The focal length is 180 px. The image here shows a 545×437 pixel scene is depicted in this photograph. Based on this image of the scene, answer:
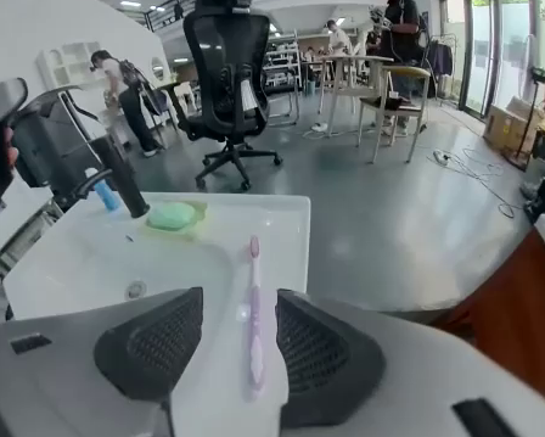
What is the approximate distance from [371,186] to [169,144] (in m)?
2.411

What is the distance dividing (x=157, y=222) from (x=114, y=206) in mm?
204

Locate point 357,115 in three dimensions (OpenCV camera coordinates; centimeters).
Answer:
(121.2, -138.1, 224.1)

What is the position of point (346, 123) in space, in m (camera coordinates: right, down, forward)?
(0.922, -1.115, 2.014)

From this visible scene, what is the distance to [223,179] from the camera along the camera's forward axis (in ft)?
4.411

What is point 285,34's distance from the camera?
398.5 centimetres

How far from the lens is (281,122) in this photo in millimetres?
2192

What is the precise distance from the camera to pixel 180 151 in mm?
1880

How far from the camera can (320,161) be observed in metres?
1.452

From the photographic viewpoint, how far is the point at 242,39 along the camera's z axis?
676 mm

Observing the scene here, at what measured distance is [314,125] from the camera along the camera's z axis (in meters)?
1.941

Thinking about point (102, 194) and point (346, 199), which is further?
point (346, 199)

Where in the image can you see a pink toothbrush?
[253,326]

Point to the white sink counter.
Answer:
(284, 224)

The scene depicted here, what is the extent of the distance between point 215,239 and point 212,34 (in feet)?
2.963

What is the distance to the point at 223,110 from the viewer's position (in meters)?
0.874

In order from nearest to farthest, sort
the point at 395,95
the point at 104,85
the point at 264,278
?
the point at 264,278
the point at 395,95
the point at 104,85

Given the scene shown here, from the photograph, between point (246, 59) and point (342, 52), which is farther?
point (342, 52)

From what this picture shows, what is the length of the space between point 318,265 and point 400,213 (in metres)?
0.618
